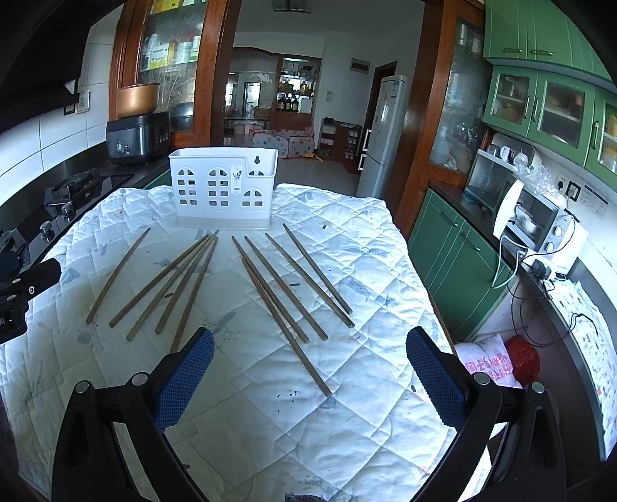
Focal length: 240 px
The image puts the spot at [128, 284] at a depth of 28.0 centimeters.
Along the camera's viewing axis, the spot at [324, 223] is 48.8 centimeters out.
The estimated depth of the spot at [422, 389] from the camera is 22.4 centimeters.
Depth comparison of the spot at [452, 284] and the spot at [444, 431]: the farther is the spot at [452, 284].
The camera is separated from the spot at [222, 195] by 38.7 centimeters.
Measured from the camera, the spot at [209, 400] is 18.9 centimeters away.
